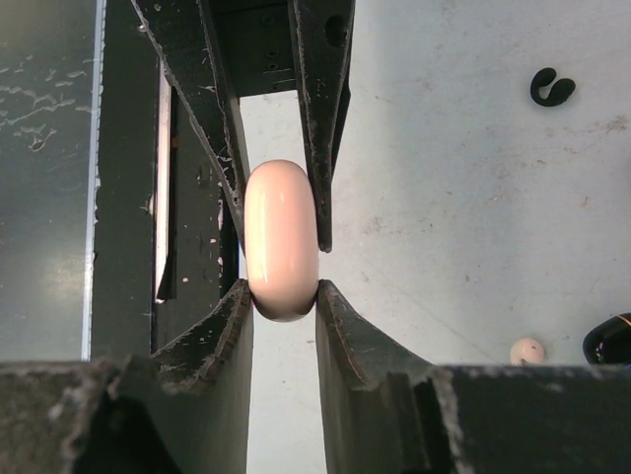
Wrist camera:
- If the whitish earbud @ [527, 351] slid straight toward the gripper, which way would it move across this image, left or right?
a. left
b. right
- a
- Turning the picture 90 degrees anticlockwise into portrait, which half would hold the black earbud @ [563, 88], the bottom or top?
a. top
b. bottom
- a
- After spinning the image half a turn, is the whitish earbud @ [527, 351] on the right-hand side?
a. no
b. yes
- a
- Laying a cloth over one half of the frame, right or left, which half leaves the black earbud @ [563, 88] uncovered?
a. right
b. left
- b
